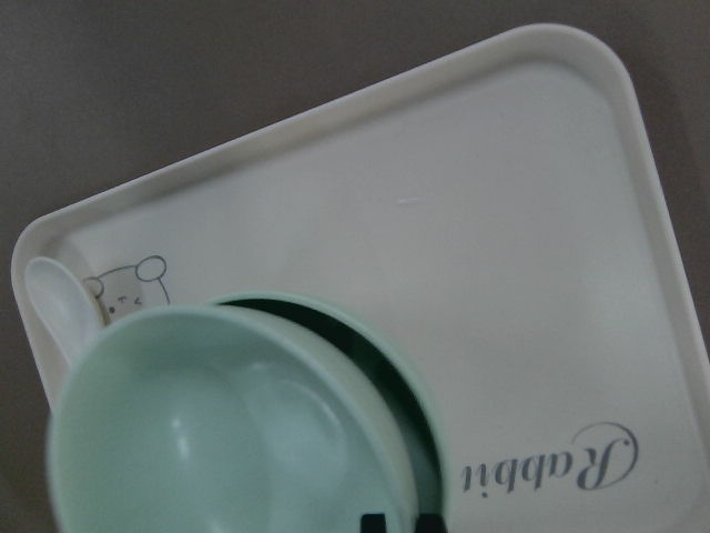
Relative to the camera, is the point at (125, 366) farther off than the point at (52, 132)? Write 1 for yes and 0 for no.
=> 0
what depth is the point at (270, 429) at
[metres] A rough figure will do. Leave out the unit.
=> 0.21
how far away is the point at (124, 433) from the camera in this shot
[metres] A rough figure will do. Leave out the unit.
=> 0.20
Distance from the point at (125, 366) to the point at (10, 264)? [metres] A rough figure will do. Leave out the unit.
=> 0.15
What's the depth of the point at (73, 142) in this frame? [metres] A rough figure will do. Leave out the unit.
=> 0.27
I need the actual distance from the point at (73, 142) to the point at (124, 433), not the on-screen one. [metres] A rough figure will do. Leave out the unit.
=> 0.16
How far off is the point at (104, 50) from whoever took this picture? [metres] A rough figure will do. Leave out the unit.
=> 0.26
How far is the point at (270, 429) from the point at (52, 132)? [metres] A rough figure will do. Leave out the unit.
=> 0.20
